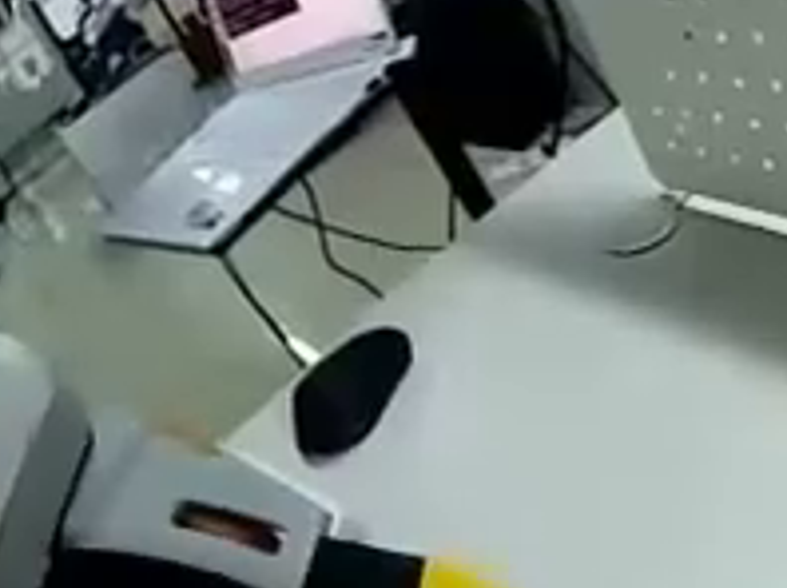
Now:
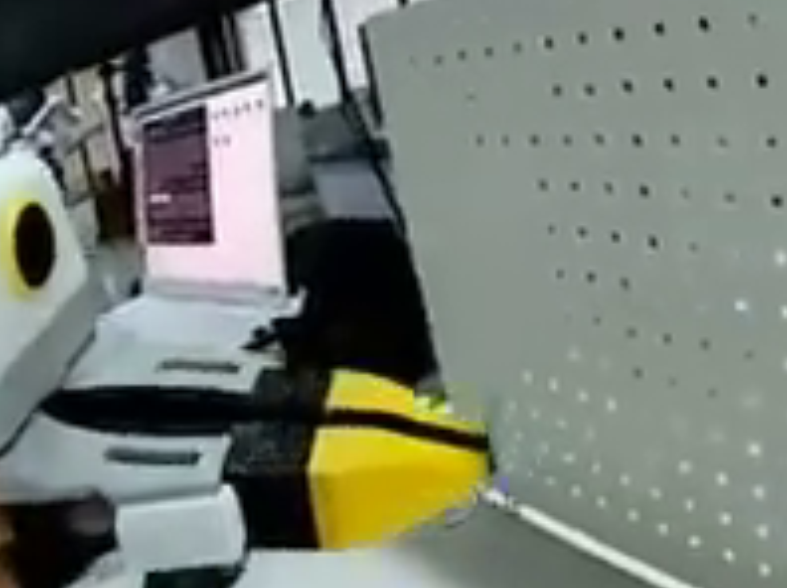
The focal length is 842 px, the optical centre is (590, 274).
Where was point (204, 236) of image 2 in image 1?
[287, 5]
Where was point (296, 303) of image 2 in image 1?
[407, 47]
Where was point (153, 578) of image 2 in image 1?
[305, 398]
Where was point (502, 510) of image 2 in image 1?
[709, 216]
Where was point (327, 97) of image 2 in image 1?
out of view
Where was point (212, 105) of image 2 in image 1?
out of view
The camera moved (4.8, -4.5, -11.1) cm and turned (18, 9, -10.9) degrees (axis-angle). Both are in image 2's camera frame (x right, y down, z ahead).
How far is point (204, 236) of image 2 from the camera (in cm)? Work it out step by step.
Same point in image 1: (287, 5)
Lens distortion: too large to triangulate
Estimated depth ≈ 88.9 cm
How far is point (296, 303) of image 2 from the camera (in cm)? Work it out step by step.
Same point in image 1: (407, 47)
Lens distortion: too large to triangulate
Estimated depth ≈ 82.4 cm
